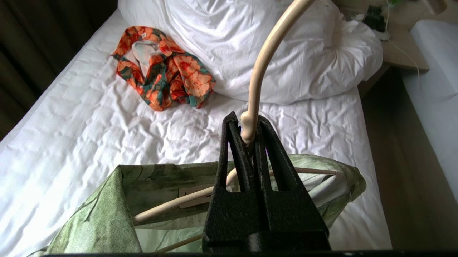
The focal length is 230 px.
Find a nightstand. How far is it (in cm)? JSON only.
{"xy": [396, 59], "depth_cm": 128.2}
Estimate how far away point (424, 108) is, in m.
1.263
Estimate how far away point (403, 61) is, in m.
1.277
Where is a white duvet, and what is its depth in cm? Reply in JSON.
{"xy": [89, 129], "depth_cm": 72.8}
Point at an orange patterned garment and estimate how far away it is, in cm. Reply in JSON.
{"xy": [166, 73], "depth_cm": 76.9}
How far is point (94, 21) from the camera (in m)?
1.689
